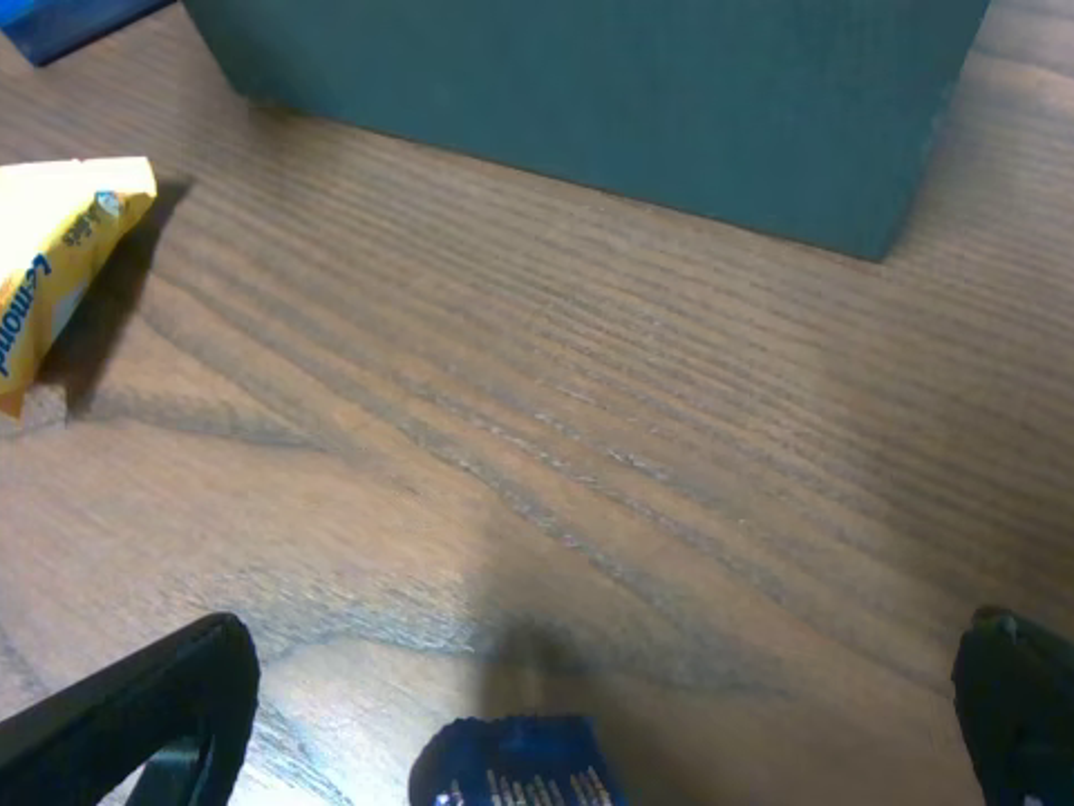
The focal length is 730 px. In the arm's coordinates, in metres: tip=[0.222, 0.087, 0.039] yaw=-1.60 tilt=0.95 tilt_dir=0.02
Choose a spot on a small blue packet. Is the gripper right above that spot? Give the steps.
Small blue packet: at (520, 760)
Where the gripper would land: (617, 713)
Error right in the image: about -0.016 m
Error up in the image: about -0.009 m
Image right, in the arm's axes = (cos(yaw), sin(yaw)) = (cos(-1.60), sin(-1.60)) = (-0.029, -1.000)
Image up, in the arm's axes = (-sin(yaw), cos(yaw)) = (1.000, -0.029)
Move = error right * image right + error up * image up = -0.016 * (-0.029, -1.000) + (-0.009) * (1.000, -0.029) = (-0.009, 0.016) m
Goal = tip + move = (0.222, 0.087) + (-0.009, 0.016) = (0.213, 0.103) m
Length of the move = sqrt((-0.009)^2 + 0.016^2) = 0.018 m
Lined up (within 0.02 m)? 0.018 < 0.02, so yes
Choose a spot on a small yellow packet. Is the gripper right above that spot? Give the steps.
Small yellow packet: at (7, 233)
Where the gripper would land: (617, 713)
Error right in the image: about -0.147 m
Error up in the image: about 0.104 m
Image right, in the arm's axes = (cos(yaw), sin(yaw)) = (cos(-1.60), sin(-1.60)) = (-0.029, -1.000)
Image up, in the arm's axes = (-sin(yaw), cos(yaw)) = (1.000, -0.029)
Move = error right * image right + error up * image up = -0.147 * (-0.029, -1.000) + 0.104 * (1.000, -0.029) = (0.108, 0.144) m
Goal = tip + move = (0.222, 0.087) + (0.108, 0.144) = (0.330, 0.231) m
Length of the move = sqrt(0.108^2 + 0.144^2) = 0.180 m
Lined up (within 0.02 m)? 0.180 >= 0.02, so no
